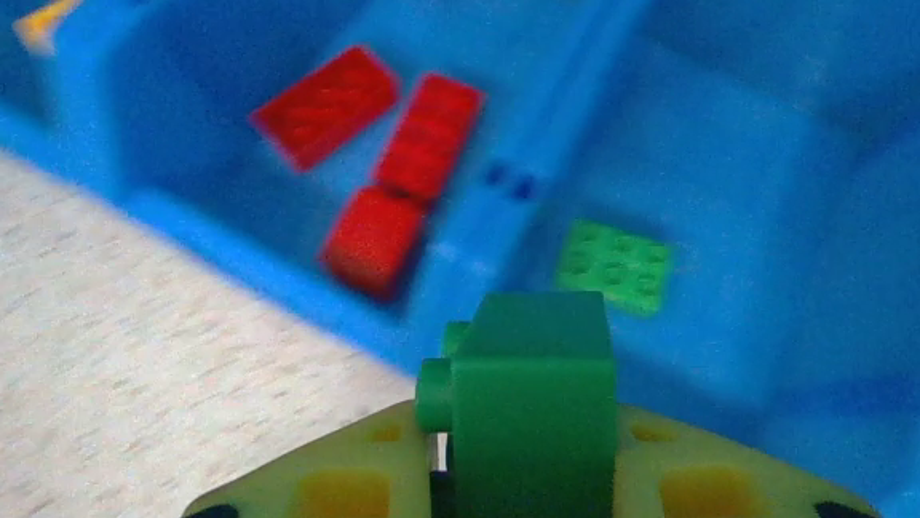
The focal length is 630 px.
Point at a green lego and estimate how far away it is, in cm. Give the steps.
Pixel: (614, 262)
Edge pixels: (562, 252), (663, 283)
Size in pixels = √((663 − 562)² + (283 − 252)²) = 106 px
Actual size ≈ 4.7 cm
Distance from the camera = focal length × actual size ÷ size in pixels = 630 × 4.7 ÷ 106 = 27.9 cm
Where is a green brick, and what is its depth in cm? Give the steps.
Pixel: (527, 430)
Edge pixels: (449, 437), (618, 437)
Size in pixels = 618 − 449 = 169 px
Actual size ≈ 2.0 cm
Distance from the camera = focal length × actual size ÷ size in pixels = 630 × 2.0 ÷ 169 = 7.5 cm
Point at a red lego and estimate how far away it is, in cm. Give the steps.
Pixel: (425, 136)
Edge pixels: (400, 122), (461, 153)
Size in pixels = √((461 − 400)² + (153 − 122)²) = 68 px
Actual size ≈ 3.3 cm
Distance from the camera = focal length × actual size ÷ size in pixels = 630 × 3.3 ÷ 68 = 30.6 cm
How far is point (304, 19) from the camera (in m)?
0.307
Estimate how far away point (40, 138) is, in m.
0.258
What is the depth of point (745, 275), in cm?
30.6
